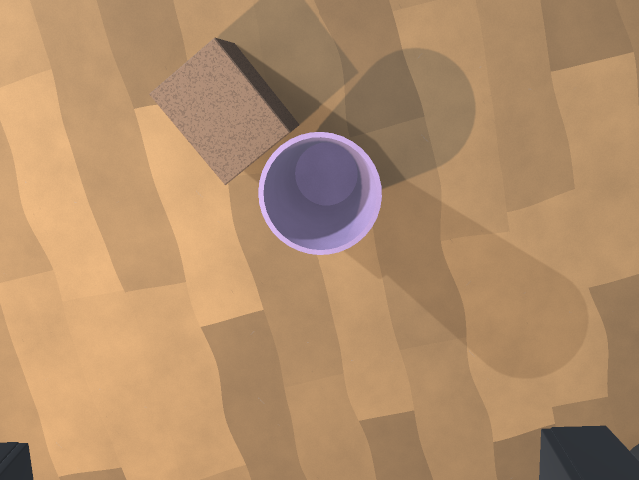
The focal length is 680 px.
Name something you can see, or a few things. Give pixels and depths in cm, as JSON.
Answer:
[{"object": "box", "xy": [224, 108], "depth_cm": 40.6}, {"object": "cup", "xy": [319, 193], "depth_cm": 47.9}]

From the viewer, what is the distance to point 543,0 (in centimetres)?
44.5

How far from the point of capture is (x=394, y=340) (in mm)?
506

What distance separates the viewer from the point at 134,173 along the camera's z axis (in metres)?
0.487

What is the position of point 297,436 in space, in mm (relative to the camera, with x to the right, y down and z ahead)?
(-17, 152, 529)

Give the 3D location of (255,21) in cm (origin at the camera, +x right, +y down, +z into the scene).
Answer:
(-4.3, -14.7, 45.9)

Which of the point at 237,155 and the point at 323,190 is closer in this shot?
the point at 237,155

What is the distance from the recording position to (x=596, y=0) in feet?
1.455

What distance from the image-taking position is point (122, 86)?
0.473 meters

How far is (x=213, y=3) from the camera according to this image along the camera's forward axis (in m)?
0.457

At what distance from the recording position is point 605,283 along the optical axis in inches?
19.20

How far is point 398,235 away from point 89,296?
0.234 metres

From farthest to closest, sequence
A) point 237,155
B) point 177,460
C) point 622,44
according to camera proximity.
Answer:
point 177,460
point 622,44
point 237,155

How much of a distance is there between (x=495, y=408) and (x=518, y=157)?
0.191 m

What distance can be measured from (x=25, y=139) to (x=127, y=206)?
0.084 meters

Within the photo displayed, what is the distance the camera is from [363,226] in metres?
0.401

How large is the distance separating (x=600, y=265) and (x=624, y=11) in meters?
0.175
